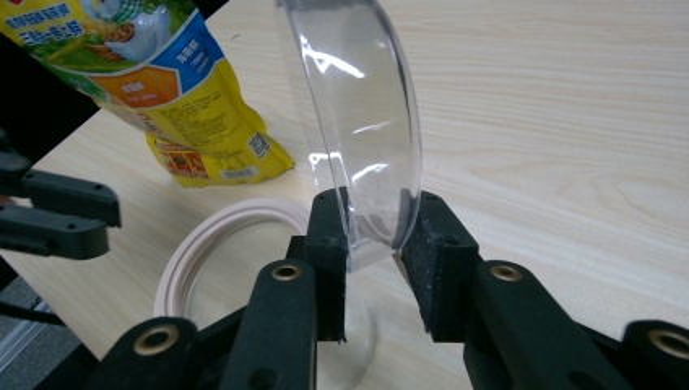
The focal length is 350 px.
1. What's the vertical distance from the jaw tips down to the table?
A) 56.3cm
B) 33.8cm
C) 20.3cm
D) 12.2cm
D) 12.2cm
